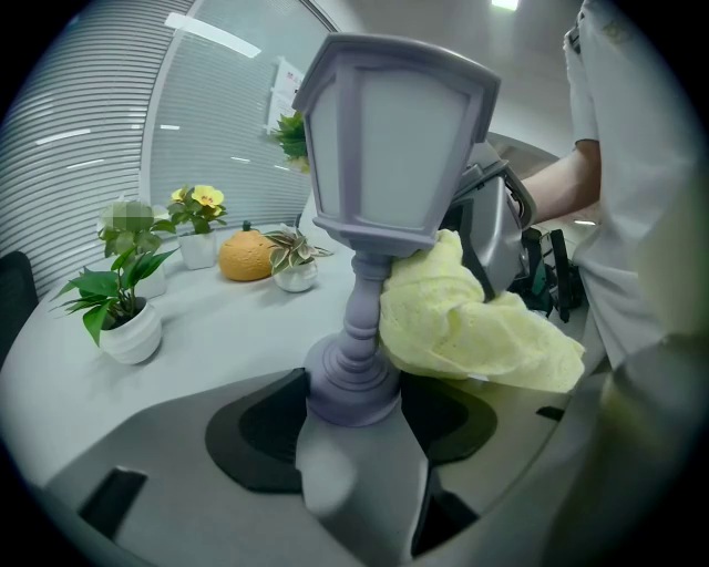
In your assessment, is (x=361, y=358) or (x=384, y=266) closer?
(x=384, y=266)

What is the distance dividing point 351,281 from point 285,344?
16.1 cm

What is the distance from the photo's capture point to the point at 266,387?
2.42 inches

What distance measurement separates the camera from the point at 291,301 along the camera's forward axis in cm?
20.3

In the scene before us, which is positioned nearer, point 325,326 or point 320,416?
point 320,416

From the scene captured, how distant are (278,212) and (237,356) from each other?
3.222 feet

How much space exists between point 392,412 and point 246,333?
14.5 cm

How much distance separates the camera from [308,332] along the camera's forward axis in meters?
0.16

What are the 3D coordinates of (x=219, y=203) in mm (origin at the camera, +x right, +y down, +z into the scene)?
(-243, -146, 232)

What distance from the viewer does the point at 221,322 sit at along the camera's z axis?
14.7 cm

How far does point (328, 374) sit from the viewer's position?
96 mm

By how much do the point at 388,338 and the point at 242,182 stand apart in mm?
934

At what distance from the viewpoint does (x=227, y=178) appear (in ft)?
1.83

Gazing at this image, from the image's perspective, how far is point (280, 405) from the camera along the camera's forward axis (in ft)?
0.20

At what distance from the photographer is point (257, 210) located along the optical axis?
0.76m

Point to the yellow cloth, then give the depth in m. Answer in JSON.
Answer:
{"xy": [464, 320], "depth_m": 0.049}

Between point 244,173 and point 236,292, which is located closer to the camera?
point 236,292

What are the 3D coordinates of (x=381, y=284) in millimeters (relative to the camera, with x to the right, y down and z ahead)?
(12, 0, 75)
